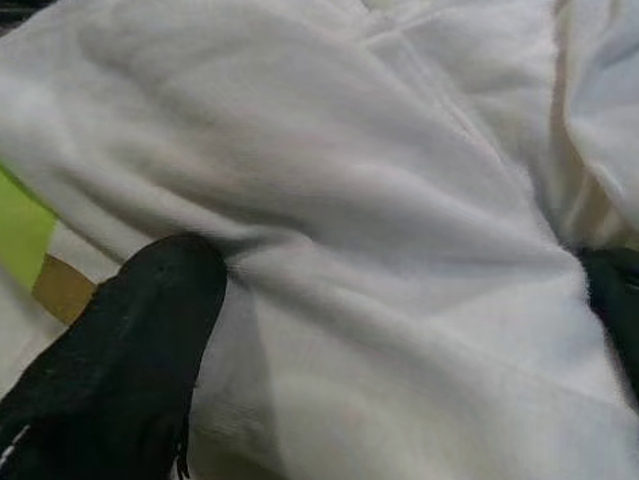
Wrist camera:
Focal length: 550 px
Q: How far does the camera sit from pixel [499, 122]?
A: 102 mm
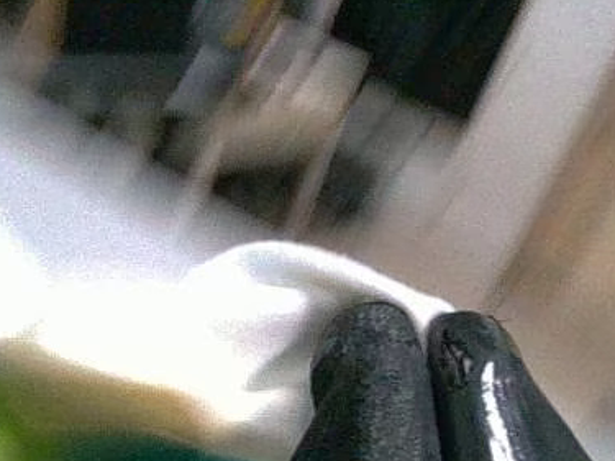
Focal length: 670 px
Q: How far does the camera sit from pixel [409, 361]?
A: 75 mm
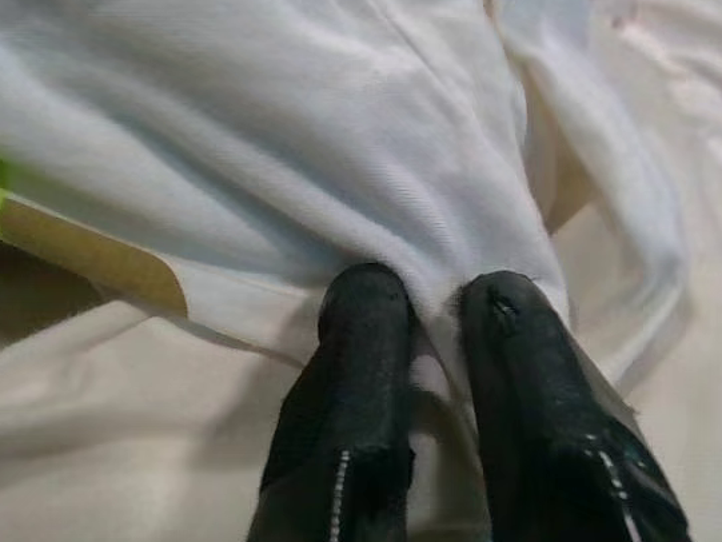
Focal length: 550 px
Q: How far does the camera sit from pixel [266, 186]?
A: 96 mm
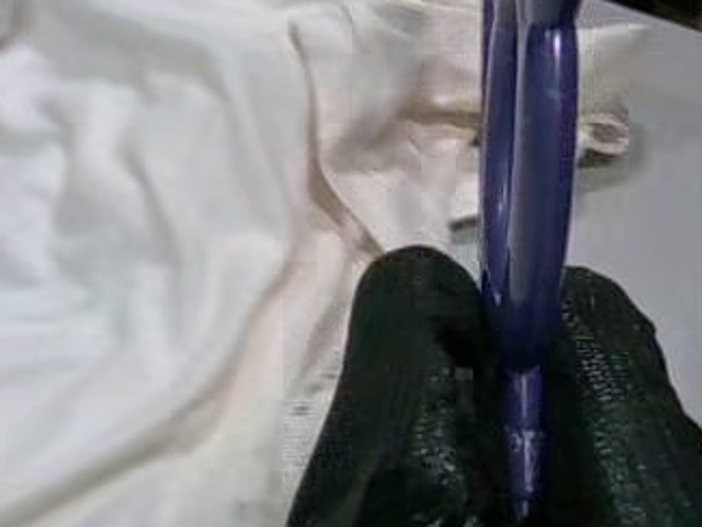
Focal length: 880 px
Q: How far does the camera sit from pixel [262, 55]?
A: 290 mm
